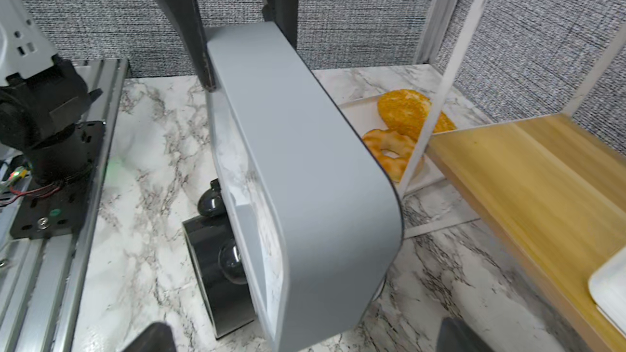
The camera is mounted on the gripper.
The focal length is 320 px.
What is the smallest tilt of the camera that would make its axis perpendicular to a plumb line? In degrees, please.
44
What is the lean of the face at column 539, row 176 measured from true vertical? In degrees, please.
88
